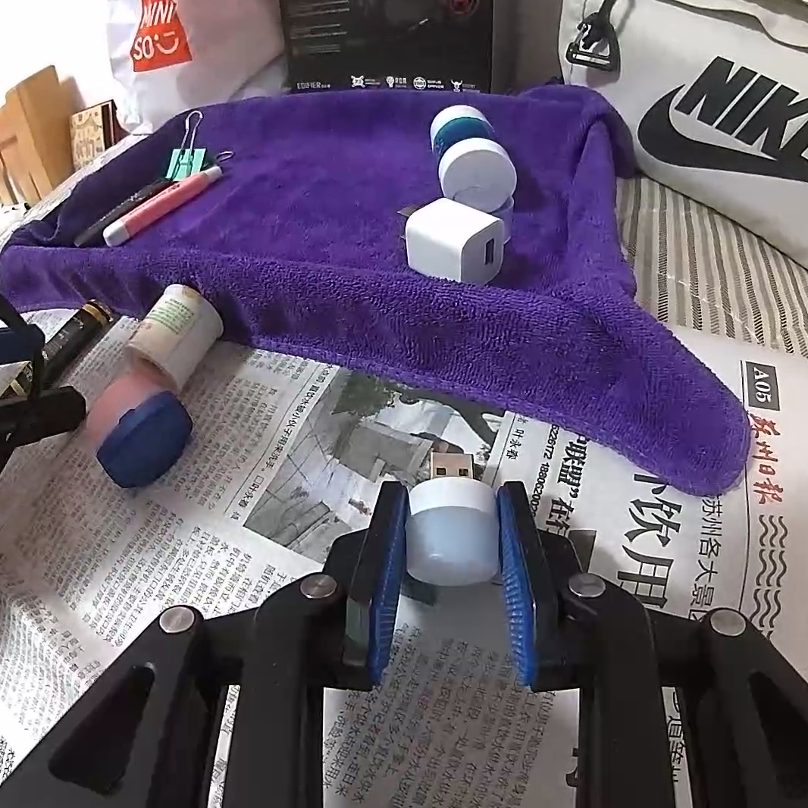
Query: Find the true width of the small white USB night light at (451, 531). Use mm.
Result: About 21 millimetres
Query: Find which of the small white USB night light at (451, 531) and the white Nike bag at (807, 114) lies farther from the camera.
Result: The white Nike bag
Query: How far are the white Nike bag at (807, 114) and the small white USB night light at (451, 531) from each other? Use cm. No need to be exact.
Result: About 25 centimetres
